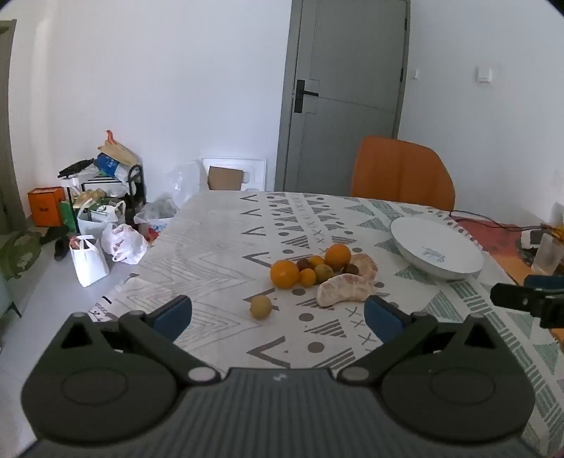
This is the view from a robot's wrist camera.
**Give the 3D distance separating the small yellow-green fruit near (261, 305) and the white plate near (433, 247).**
0.392 metres.

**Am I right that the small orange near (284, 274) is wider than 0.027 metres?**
Yes.

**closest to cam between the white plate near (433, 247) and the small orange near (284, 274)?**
The small orange.

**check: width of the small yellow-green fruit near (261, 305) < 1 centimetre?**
No.

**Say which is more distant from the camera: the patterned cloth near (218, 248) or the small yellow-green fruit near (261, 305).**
The patterned cloth.

